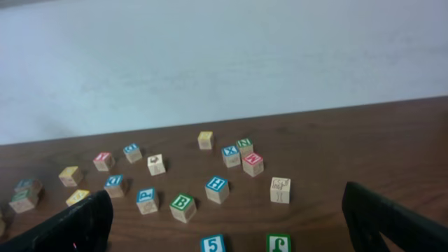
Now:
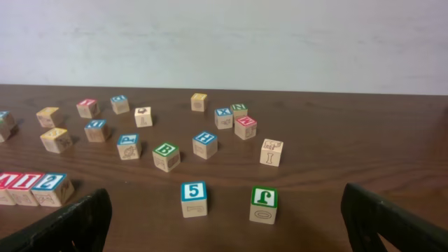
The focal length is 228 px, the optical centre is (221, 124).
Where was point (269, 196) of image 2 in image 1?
[282, 243]
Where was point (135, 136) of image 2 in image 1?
[152, 191]
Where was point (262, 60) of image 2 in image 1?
[260, 89]
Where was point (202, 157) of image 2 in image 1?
[216, 201]
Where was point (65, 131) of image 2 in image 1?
[87, 192]
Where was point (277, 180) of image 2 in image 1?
[290, 219]
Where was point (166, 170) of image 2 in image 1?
[185, 221]
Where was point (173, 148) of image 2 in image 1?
[188, 199]
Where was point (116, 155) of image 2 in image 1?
[136, 210]
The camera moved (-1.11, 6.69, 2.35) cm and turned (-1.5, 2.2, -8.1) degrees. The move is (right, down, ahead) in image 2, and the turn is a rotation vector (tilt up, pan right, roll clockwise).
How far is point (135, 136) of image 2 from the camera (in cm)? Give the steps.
Same point in image 1: (152, 191)
Lens distortion: small
Without the rotation = (152, 191) rotated by (1.5, -2.2, 8.1) degrees = (134, 174)
Parallax in y = 174 - 136 = 38 px
Pixels from centre = 174 - 124 = 50 px
Depth = (focal length * move down - pixels from centre * move ahead) / parallax = (228 * 6.69 - 50 * 2.35) / 38 = (1525.32 - 117.5) / 38 = 1407.82 / 38 = 37.0 cm
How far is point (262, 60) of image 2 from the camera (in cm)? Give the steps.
Same point in image 1: (260, 89)
Lens distortion: small
Without the rotation = (260, 89) rotated by (1.5, -2.2, 8.1) degrees = (256, 88)
Parallax in y = 88 - 60 = 28 px
Pixels from centre = 88 - 124 = -36 px
Depth = (focal length * move down - pixels from centre * move ahead) / parallax = (228 * 6.69 - (-36) * 2.35) / 28 = (1525.32 - (-84.6)) / 28 = 1609.92 / 28 = 57.5 cm
